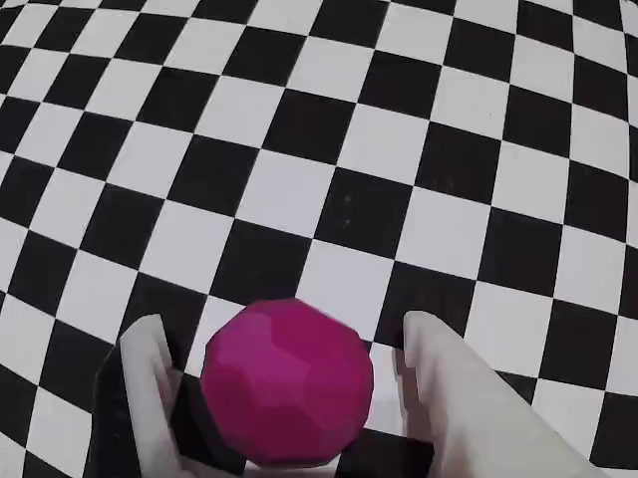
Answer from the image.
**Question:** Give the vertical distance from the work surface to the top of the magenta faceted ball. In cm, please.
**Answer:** 3.3 cm

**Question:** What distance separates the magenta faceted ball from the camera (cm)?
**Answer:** 8.8 cm

